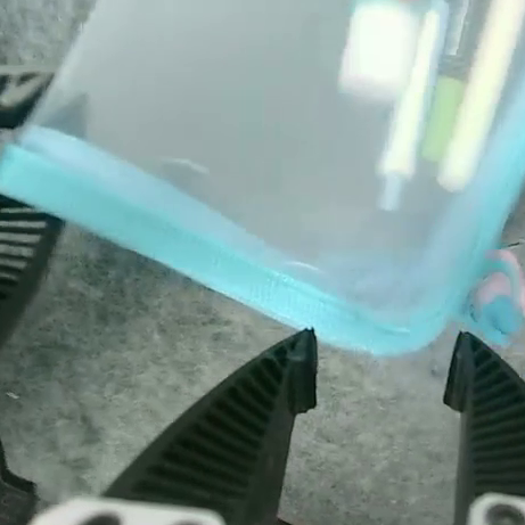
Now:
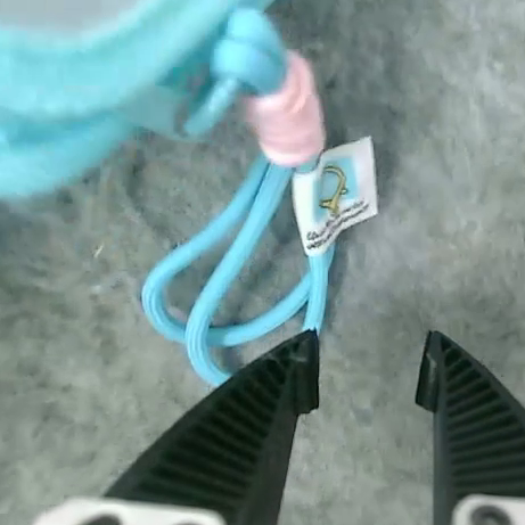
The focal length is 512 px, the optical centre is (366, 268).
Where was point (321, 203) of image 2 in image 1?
moved
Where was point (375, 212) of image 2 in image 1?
moved
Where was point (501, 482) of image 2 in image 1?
on the gripper
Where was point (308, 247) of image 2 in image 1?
moved
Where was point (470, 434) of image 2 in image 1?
on the gripper
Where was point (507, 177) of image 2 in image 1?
out of view
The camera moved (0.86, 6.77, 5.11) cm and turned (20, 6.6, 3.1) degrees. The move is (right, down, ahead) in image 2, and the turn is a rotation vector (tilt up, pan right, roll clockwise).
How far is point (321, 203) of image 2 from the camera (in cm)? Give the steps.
Same point in image 1: it moved, so can't triangulate
Depth: about 15.5 cm
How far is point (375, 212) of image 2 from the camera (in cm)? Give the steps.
Same point in image 1: it moved, so can't triangulate
Depth: about 17.3 cm
